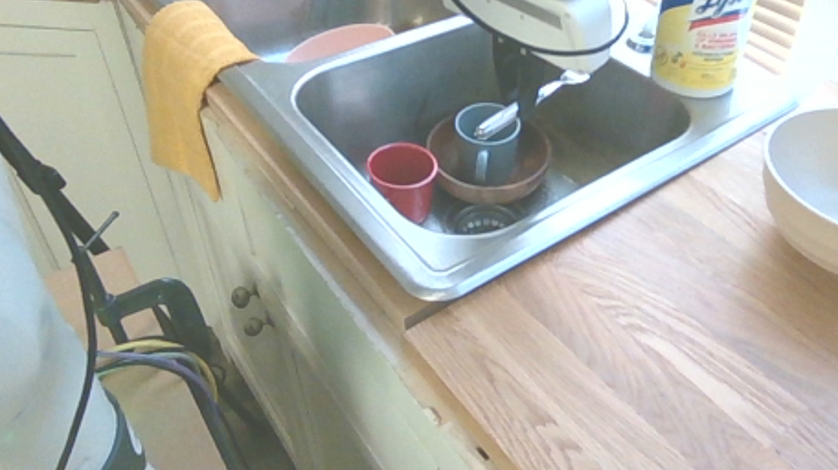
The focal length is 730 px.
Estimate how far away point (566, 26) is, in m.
0.615
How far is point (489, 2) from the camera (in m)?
0.683
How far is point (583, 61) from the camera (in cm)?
61.8
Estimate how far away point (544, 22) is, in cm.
63.5
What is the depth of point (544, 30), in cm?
64.0
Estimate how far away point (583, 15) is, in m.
0.588
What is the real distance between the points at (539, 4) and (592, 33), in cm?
6.0
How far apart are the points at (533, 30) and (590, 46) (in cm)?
6.7
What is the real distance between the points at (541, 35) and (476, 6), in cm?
8.6
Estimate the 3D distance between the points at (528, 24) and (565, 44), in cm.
4.5
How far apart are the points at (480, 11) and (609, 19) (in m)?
0.143
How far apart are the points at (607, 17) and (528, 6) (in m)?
0.076
